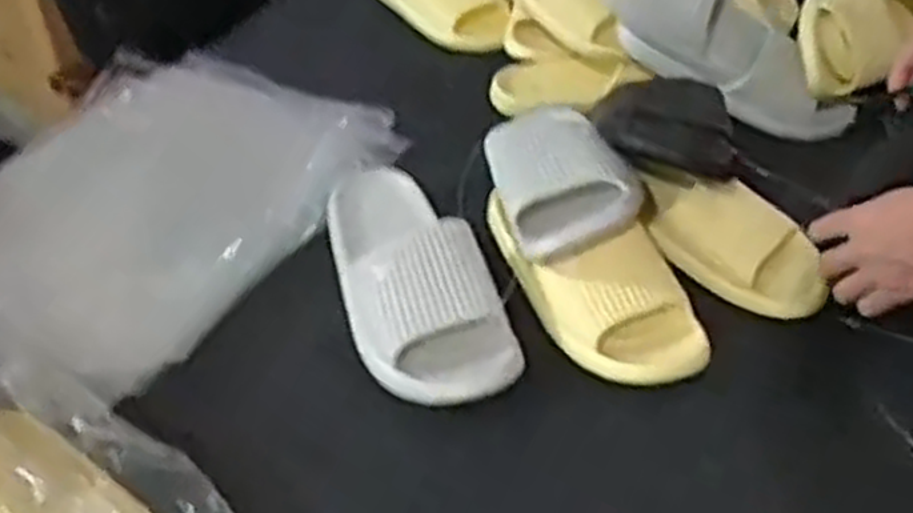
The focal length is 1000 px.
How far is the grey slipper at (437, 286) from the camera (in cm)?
83.9
